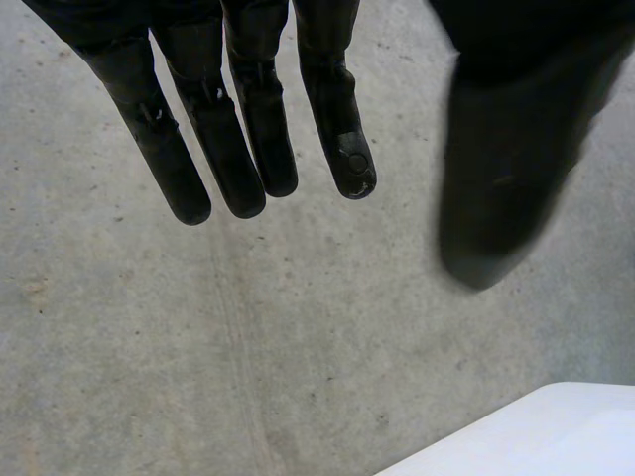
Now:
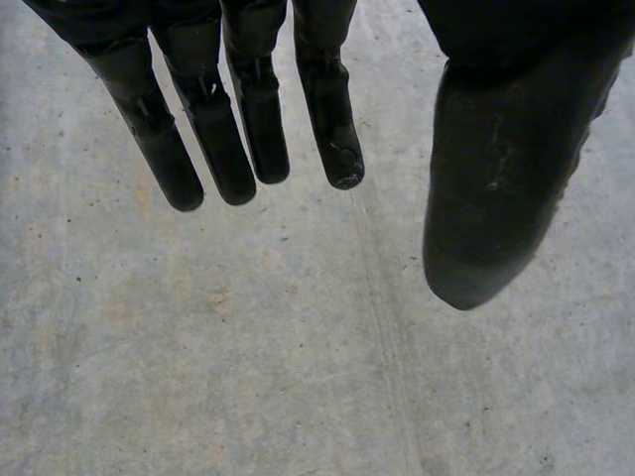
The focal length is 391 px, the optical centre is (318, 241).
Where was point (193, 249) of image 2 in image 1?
[0, 232]
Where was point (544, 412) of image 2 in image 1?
[381, 375]
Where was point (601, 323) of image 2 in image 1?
[432, 293]
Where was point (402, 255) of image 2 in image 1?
[249, 235]
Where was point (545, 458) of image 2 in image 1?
[381, 416]
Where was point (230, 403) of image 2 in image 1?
[49, 403]
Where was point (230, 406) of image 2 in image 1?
[49, 406]
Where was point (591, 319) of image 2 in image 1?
[424, 290]
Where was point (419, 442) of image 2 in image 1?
[264, 418]
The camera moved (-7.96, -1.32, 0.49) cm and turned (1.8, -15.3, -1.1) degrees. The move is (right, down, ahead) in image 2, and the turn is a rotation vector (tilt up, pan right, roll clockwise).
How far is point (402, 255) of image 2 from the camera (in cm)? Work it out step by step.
In image 1: (249, 235)
Lens distortion: small
Corrected for the turn = (249, 235) rotated by (-1.8, 15.3, 1.1) degrees = (354, 247)
Parallax in x = 354 - 402 = -48 px
Pixels from centre = 354 - 318 = 36 px
Depth = (focal length * move right - pixels from centre * move ahead) / parallax = (391 * (-7.96) - 36 * 0.49) / (-48) = (-3112.36 - 17.64) / (-48) = -3130 / (-48) = 65.2 cm
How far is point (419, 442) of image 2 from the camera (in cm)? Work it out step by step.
In image 1: (264, 418)
Lens distortion: small
Corrected for the turn = (264, 418) rotated by (-1.8, 15.3, 1.1) degrees = (365, 433)
Parallax in x = 365 - 419 = -54 px
Pixels from centre = 365 - 318 = 47 px
Depth = (focal length * move right - pixels from centre * move ahead) / parallax = (391 * (-7.96) - 47 * 0.49) / (-54) = (-3112.36 - 23.03) / (-54) = -3135.39 / (-54) = 58.1 cm
